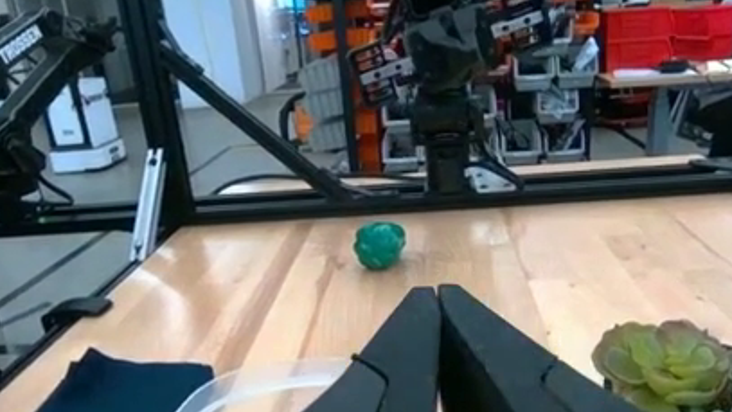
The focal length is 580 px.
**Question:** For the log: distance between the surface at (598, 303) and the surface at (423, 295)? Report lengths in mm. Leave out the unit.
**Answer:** 425

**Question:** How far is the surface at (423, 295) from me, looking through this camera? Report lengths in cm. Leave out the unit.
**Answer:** 9.7

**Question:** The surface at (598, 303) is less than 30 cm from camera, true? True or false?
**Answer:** false

